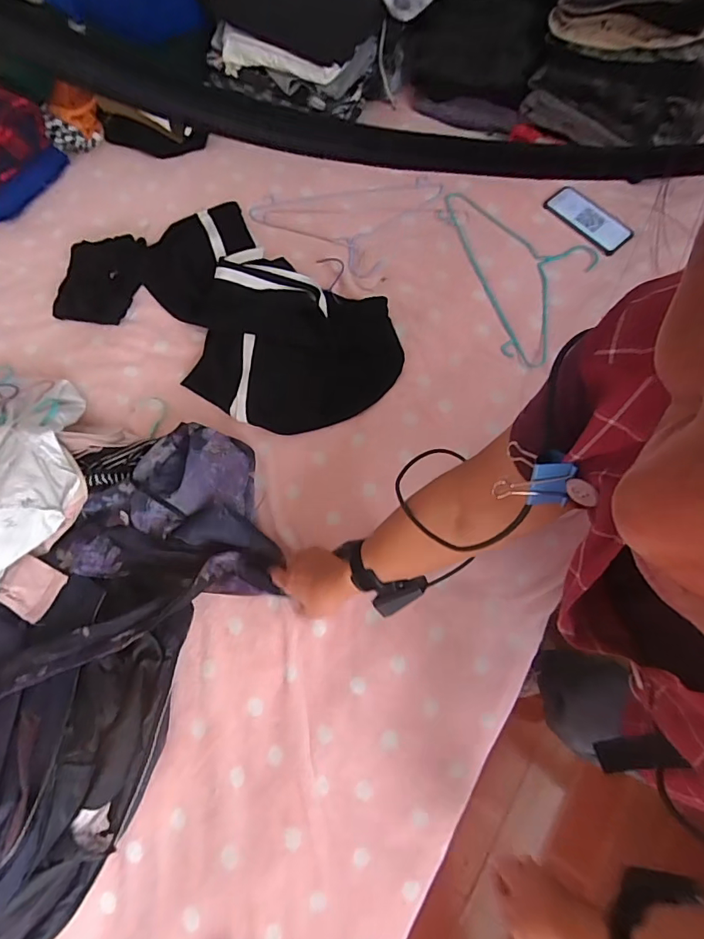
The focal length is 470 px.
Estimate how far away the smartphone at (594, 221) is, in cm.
89.9
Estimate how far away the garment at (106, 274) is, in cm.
91.9
